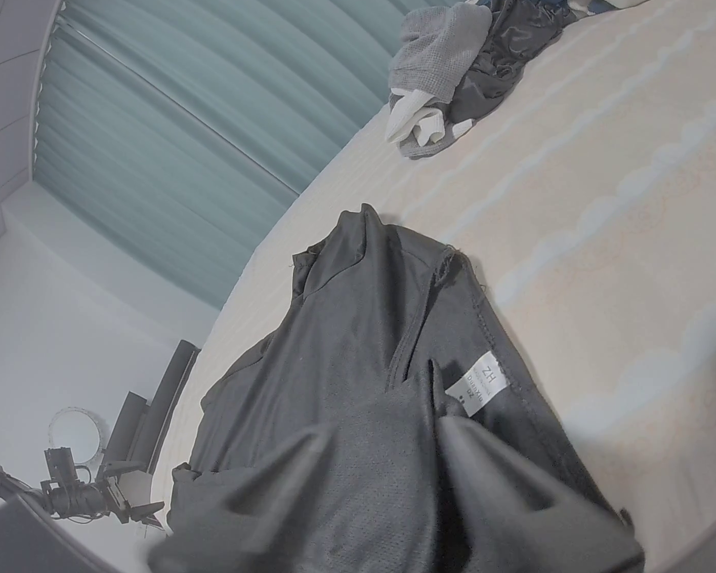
Prompt: Let me know the depth of the point at (237, 83). In centimeters, please. A rough figure will do. Spell it out.
Response: one hundred twenty-four centimetres

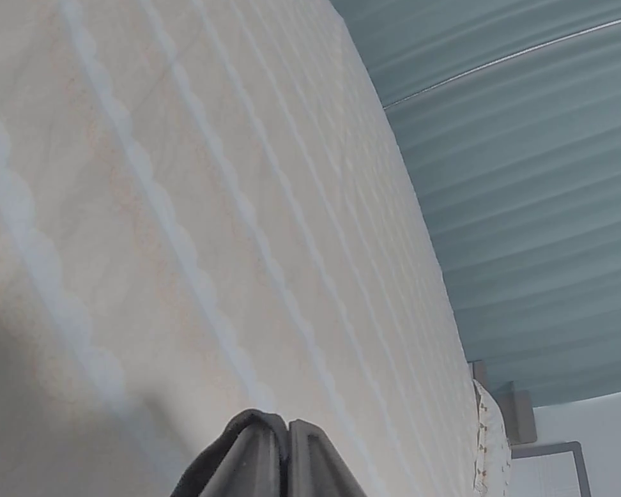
Prompt: Let me know the depth of the point at (46, 287). In centimeters, please. A rough figure will do. Spell it out.
Response: twelve centimetres

